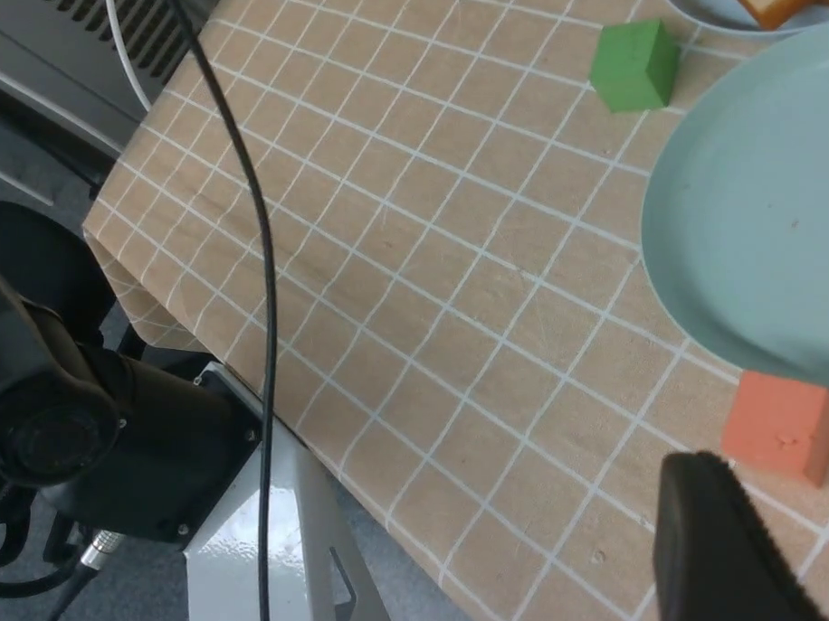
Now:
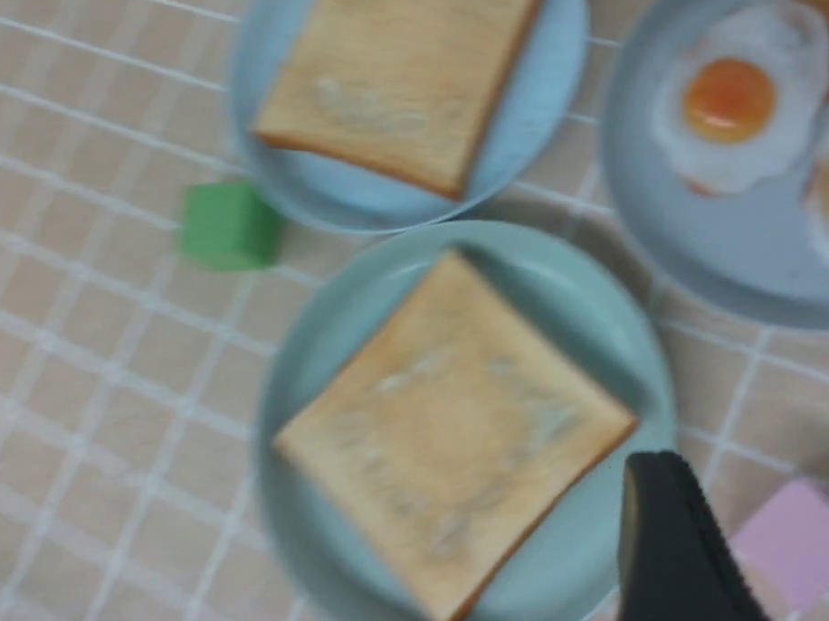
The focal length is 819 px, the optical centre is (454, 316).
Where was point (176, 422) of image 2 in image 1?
[567, 231]
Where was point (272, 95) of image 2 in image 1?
out of view
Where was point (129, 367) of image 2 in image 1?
[532, 190]
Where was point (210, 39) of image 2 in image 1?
out of view
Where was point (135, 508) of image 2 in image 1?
[523, 298]
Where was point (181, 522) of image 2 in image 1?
[561, 309]
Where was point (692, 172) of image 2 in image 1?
out of view
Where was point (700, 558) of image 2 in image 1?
on the gripper
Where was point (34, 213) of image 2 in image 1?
[471, 81]
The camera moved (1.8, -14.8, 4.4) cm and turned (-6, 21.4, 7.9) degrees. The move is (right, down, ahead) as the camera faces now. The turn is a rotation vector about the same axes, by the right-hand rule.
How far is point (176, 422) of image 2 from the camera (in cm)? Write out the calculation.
Match in image 1: (567, 231)
Lens distortion: small
With the camera's turn undone = (567, 231) rotated by (6, -21.4, -7.9) degrees = (237, 146)
Shift in y = 146 - 422 = -276 px
Pixels from centre = 146 - 316 = -170 px
Depth = (focal length * move down - pixels from centre * move ahead) / shift = (819 * (-14.8) - (-170) * 4.4) / (-276) = (-12121.2 - (-748)) / (-276) = -11373.2 / (-276) = 41.2 cm
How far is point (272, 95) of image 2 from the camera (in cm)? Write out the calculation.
Match in image 1: out of view, so can't triangulate
Depth by eye: about 41.7 cm
